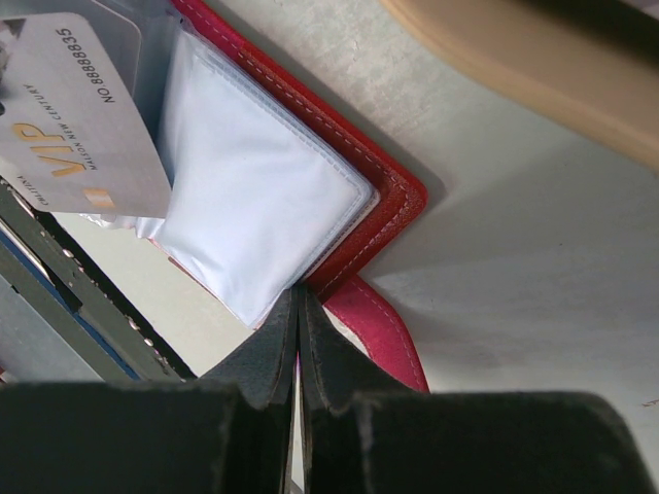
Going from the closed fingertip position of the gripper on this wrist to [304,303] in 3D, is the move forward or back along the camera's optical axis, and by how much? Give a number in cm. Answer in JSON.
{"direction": "back", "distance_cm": 2.3}

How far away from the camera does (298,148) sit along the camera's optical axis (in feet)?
0.357

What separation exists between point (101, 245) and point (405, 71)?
178 mm

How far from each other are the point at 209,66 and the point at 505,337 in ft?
0.345

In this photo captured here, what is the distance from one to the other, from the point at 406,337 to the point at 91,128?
109mm

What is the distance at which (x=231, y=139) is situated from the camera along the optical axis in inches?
4.59

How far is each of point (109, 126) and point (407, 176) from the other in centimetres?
8.0

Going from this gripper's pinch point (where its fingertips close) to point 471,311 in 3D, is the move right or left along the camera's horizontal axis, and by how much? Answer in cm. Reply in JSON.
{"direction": "right", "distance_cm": 5.0}

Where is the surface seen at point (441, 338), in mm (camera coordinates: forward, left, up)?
(137, -34, -28)

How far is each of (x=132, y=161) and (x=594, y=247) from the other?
12.3cm

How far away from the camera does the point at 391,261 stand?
12.8 centimetres

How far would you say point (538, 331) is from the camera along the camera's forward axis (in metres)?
0.118

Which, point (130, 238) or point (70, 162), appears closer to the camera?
point (70, 162)

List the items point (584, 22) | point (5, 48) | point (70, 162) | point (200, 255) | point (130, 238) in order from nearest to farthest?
point (584, 22) → point (5, 48) → point (70, 162) → point (200, 255) → point (130, 238)

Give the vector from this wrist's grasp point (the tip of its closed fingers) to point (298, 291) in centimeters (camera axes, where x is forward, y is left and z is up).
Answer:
(-1.2, -0.1, 0.3)

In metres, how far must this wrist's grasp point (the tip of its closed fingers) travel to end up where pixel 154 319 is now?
0.121

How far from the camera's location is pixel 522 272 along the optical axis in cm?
11.0

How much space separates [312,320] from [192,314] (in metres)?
0.116

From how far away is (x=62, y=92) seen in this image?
0.341ft

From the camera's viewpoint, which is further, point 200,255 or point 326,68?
point 200,255

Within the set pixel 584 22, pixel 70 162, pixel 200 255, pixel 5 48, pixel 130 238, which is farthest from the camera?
pixel 130 238

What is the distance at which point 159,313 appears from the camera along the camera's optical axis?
0.226 metres

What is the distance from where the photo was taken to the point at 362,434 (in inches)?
1.27

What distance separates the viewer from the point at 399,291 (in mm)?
134

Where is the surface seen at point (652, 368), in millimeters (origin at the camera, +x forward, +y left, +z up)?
(109, -76, -29)

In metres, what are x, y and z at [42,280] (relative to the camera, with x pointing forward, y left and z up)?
(0.272, 0.184, -0.022)
